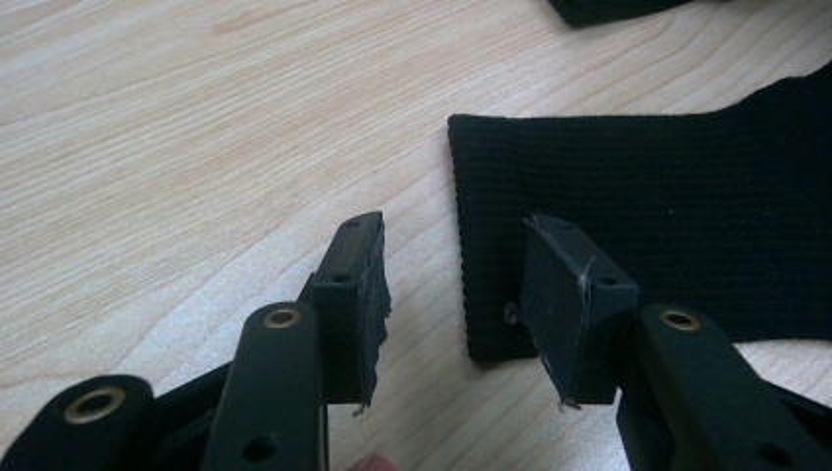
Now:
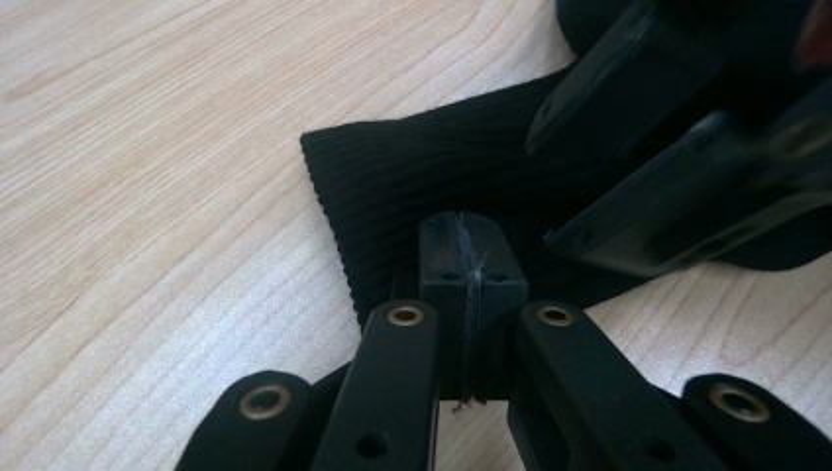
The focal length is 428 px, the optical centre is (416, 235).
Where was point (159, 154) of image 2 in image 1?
[360, 103]
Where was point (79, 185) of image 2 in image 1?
[283, 119]
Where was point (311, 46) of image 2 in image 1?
[506, 27]
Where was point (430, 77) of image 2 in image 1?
[626, 75]
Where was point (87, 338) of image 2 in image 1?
[291, 259]
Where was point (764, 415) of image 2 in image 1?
on the gripper
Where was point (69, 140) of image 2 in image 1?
[274, 76]
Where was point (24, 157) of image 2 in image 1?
[232, 86]
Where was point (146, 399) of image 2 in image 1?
hidden
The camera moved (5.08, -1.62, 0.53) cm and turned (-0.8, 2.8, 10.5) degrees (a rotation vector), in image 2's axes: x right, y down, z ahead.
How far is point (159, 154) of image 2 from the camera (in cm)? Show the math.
Same point in image 1: (360, 103)
Lens distortion: small
Corrected for the turn = (360, 103) rotated by (0.8, -2.8, -10.5) degrees = (314, 110)
Shift in x = 314 − 159 = 155 px
Pixels from centre = 314 − 416 = -102 px
Depth = (focal length × move right − pixels from centre × move ahead) ÷ shift = (428 × 5.08 − (-102) × 0.53) ÷ 155 = (2174.24 − (-54.06)) ÷ 155 = 2228.3 ÷ 155 = 14.4 cm
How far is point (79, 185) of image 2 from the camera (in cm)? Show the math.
Same point in image 1: (283, 119)
Lens distortion: small
Corrected for the turn = (283, 119) rotated by (0.8, -2.8, -10.5) degrees = (239, 139)
Shift in x = 239 − 79 = 160 px
Pixels from centre = 239 − 416 = -177 px
Depth = (focal length × move right − pixels from centre × move ahead) ÷ shift = (428 × 5.08 − (-177) × 0.53) ÷ 160 = (2174.24 − (-93.81)) ÷ 160 = 2268.05 ÷ 160 = 14.2 cm
